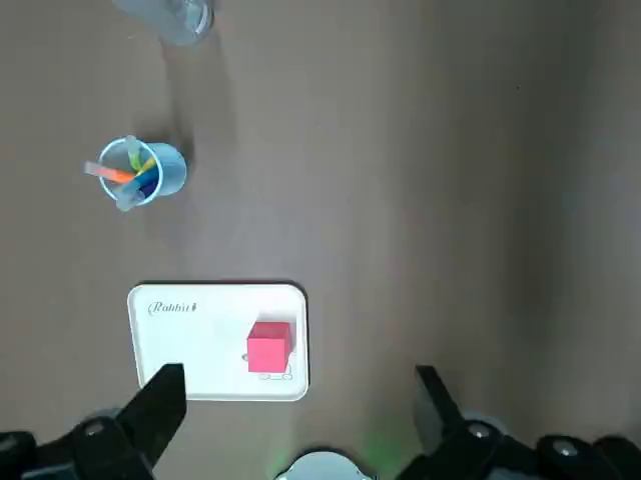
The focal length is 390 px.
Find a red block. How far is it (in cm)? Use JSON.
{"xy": [267, 349], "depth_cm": 61.2}
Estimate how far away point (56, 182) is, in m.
0.627
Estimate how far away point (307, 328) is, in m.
0.670
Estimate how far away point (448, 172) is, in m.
0.599
